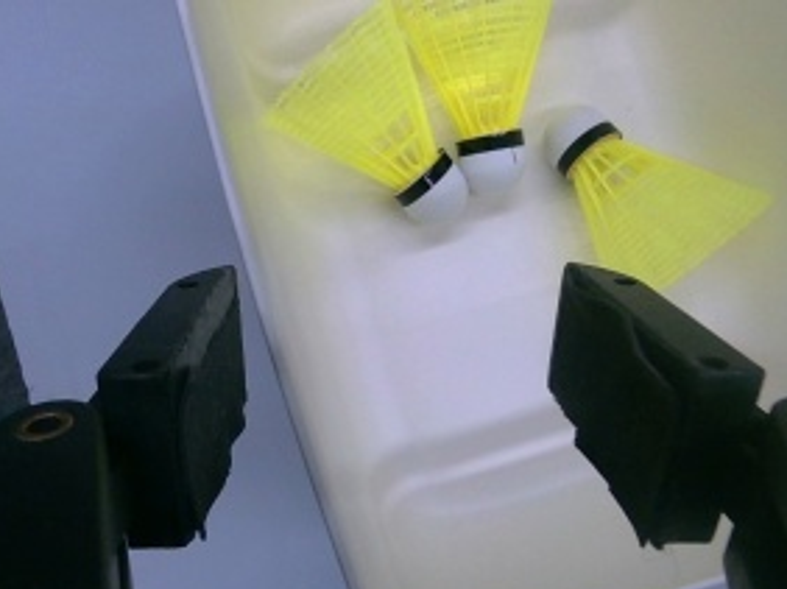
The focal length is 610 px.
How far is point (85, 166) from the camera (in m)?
0.261
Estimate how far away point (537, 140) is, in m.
0.261
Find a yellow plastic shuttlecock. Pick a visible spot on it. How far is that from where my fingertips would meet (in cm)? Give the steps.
Where the fingertips would meet: at (384, 308), depth ≈ 10.8 cm
Yellow plastic shuttlecock: at (668, 210), depth ≈ 22.0 cm
Ahead = object depth − fingertip depth = 22.0 − 10.8 = 11.2 cm
Right of the fingertips ≈ 10.9 cm
Down from the fingertips ≈ -4.1 cm
Straight-line distance = √(ahead² + right² + down²) = √(11.2² + 10.9² + (-4.1)²) = 16.2 cm
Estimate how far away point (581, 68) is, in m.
0.263
